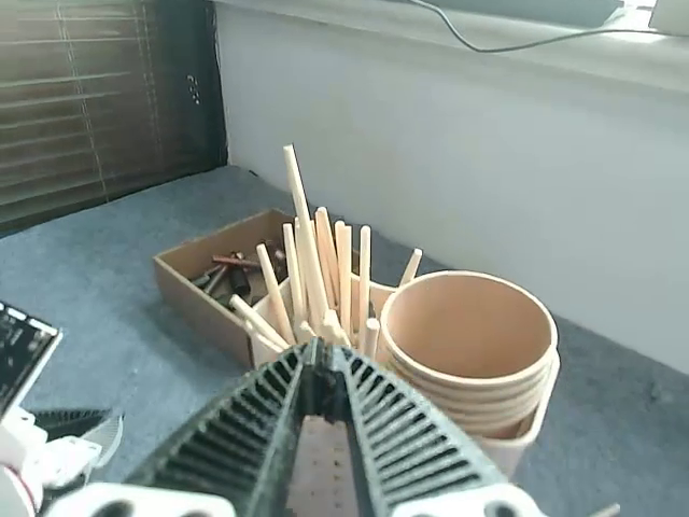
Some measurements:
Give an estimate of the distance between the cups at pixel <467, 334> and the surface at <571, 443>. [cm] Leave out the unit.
19.5
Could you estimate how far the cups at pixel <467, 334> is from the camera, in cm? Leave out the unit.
25.1
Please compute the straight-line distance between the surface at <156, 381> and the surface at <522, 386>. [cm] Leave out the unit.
32.1
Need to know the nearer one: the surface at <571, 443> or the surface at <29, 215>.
surface at <571, 443>
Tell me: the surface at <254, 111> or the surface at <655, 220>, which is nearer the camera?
surface at <655, 220>
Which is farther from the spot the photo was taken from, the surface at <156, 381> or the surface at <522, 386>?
surface at <156, 381>
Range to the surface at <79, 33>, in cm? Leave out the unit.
57.7
